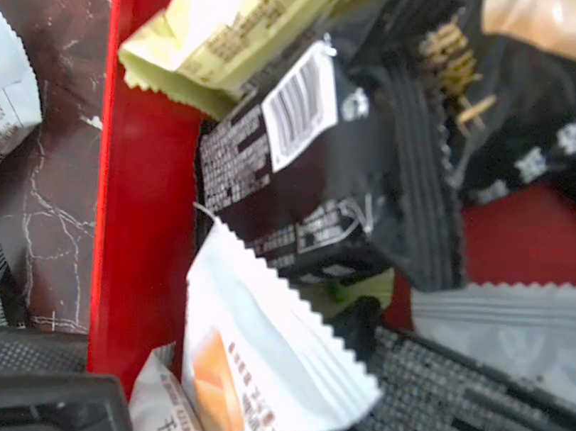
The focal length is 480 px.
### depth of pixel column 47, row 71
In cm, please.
I'd say 19.0 cm.

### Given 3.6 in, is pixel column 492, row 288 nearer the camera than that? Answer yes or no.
no

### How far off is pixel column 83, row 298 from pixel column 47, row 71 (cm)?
My estimate is 8.8 cm.

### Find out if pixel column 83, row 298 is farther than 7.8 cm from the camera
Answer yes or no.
yes

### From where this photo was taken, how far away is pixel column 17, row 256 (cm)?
It's about 19.5 cm away.

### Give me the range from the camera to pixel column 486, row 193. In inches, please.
It's roughly 4.1 in from the lens.

